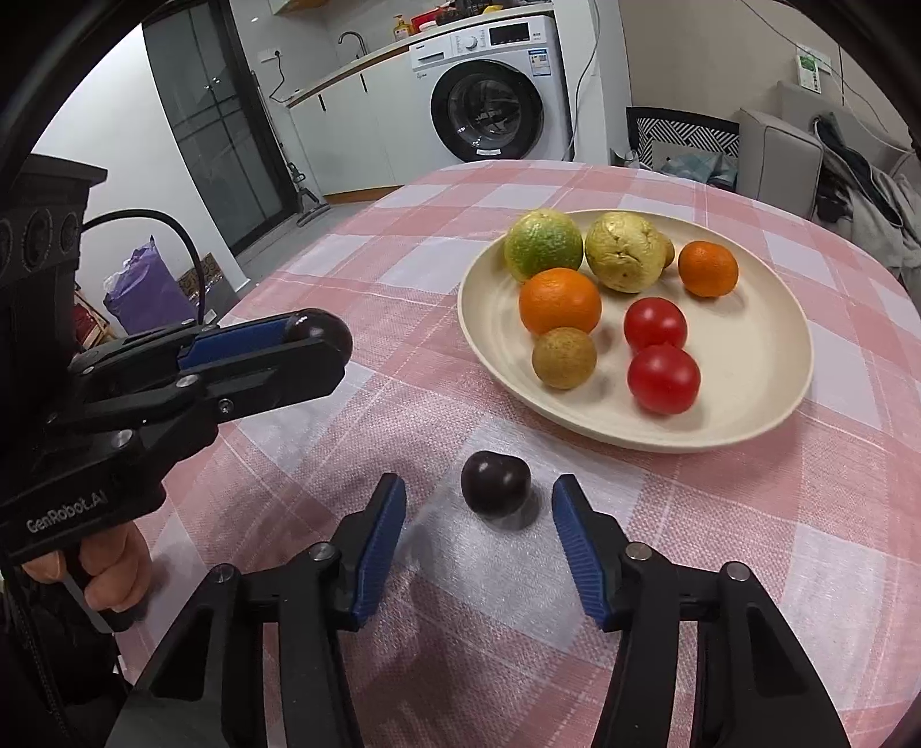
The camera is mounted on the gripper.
How far are the green-yellow round fruit at column 544, row 242 and the small brown round fruit at column 565, row 356 from each other?
Answer:
Approximately 0.07 m
Tell me how wide the small brown round fruit at column 565, row 356 is.
Answer:
Approximately 0.03 m
Distance, the white washing machine at column 488, row 109 to the wide cream plate at column 765, row 367?
Answer:
Approximately 1.60 m
what is distance of the wide cream plate to the camera
Answer:
Approximately 0.14 m
In terms of distance to the camera, which is greater: the bumpy pale yellow fruit at column 625, row 251 or the white washing machine?
Answer:
The white washing machine
Is the small brown round fruit at column 565, row 356 farther from the camera than the green-yellow round fruit at column 544, row 242, or is it the other way around?
Answer:
The green-yellow round fruit
